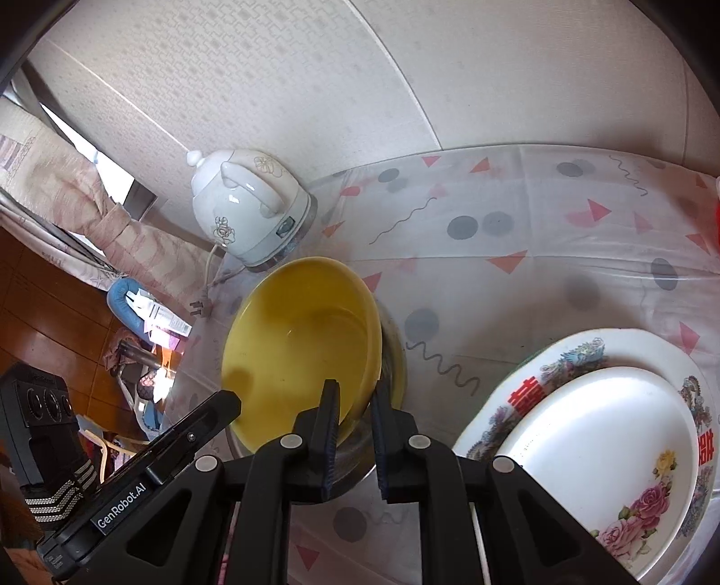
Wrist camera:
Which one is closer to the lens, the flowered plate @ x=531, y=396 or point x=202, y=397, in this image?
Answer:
the flowered plate @ x=531, y=396
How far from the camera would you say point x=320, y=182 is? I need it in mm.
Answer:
roughly 418 mm
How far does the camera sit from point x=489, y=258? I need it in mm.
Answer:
roughly 211 mm
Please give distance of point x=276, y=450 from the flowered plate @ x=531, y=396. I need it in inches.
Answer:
roughly 5.3 in
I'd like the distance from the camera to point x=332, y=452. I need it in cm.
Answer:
roughly 7.9 cm
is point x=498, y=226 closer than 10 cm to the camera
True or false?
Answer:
false
